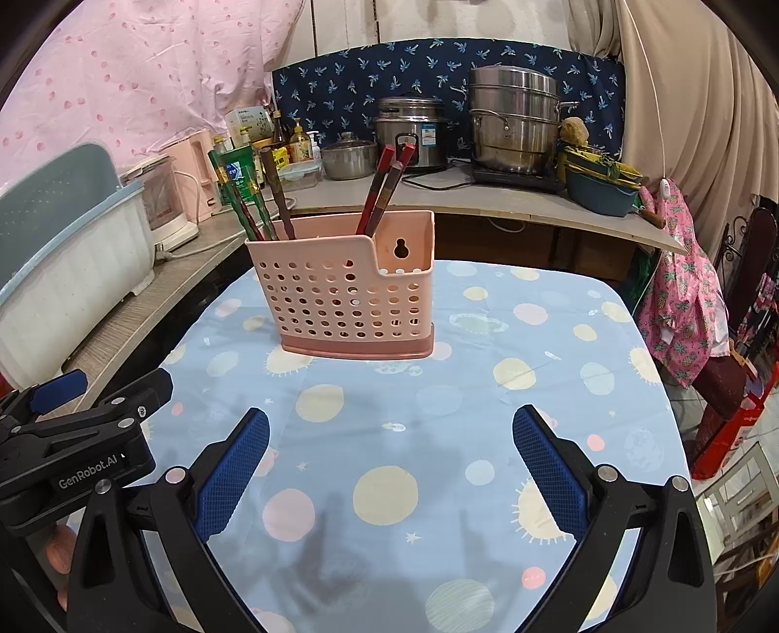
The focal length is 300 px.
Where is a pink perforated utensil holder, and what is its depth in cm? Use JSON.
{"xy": [334, 304], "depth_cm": 29.8}
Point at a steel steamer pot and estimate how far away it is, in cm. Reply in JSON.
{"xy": [515, 104], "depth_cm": 58.3}
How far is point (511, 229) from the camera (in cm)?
70.7
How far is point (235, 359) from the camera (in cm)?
34.9
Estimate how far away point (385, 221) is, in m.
0.297
